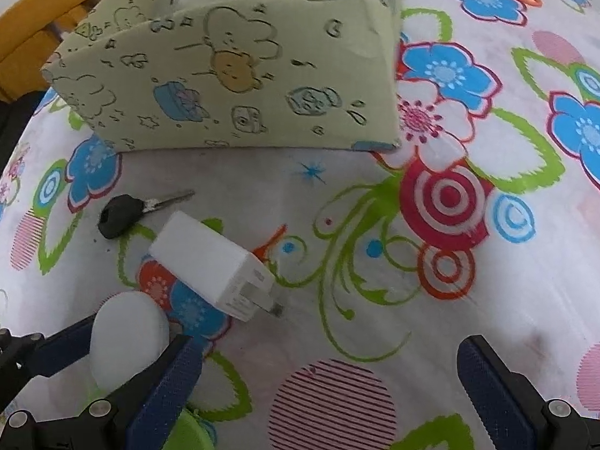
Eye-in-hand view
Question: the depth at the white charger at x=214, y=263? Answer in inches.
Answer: 4.9 inches

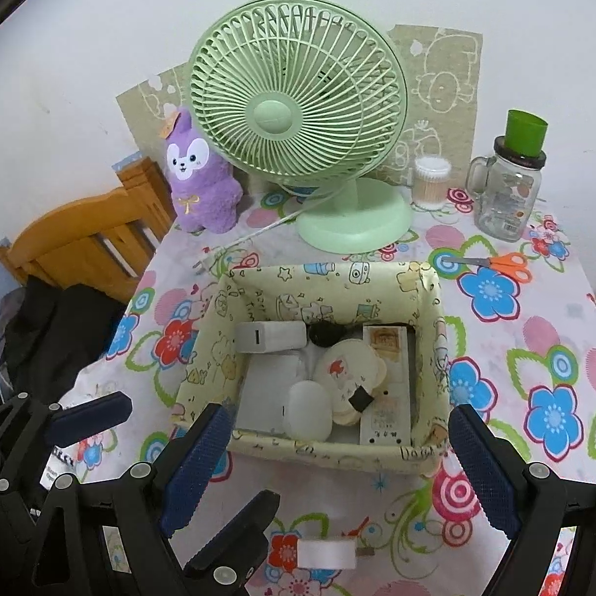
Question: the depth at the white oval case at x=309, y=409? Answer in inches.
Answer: 9.4 inches

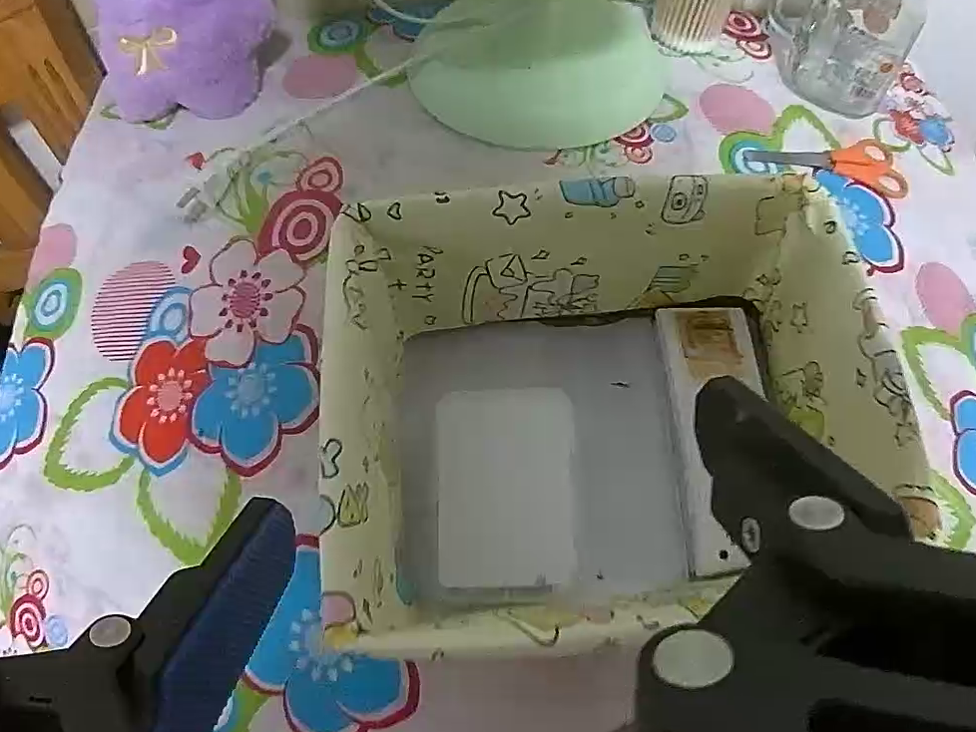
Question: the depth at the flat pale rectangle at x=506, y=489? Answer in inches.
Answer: 8.9 inches

